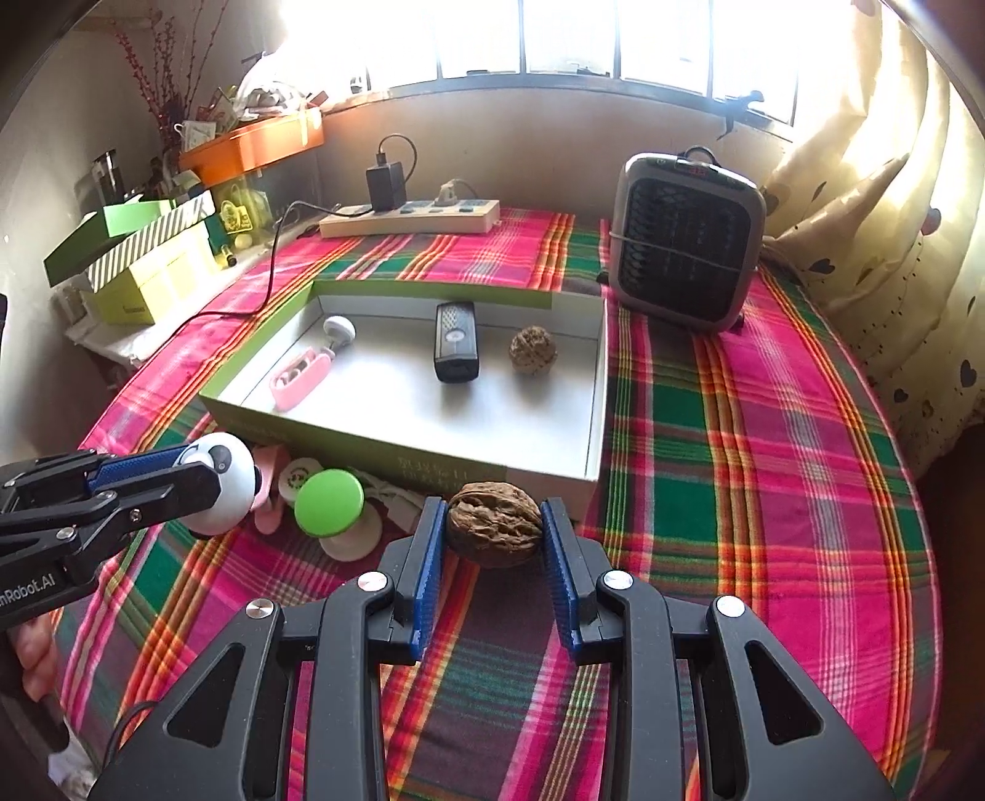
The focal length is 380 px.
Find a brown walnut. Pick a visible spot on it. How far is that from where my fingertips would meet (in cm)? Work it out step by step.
Where the fingertips would meet: pixel (492, 518), depth ~ 12.9 cm
Brown walnut: pixel (494, 524), depth ~ 10.3 cm
Forward = object depth - fingertip depth = 10.3 - 12.9 = -2.6 cm
Right of the fingertips ~ 0.0 cm
Down from the fingertips ~ -0.5 cm
Total distance = sqrt(forward**2 + right**2 + down**2) = sqrt((-2.6)**2 + 0.0**2 + (-0.5)**2) = 2.6 cm
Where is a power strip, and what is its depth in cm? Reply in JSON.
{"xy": [410, 217], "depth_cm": 43.0}
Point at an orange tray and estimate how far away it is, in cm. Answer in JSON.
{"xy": [253, 145], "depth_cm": 38.0}
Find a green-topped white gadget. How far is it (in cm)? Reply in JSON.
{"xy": [330, 503], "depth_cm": 14.8}
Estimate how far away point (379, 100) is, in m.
0.462
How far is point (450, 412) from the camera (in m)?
0.220
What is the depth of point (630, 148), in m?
0.419
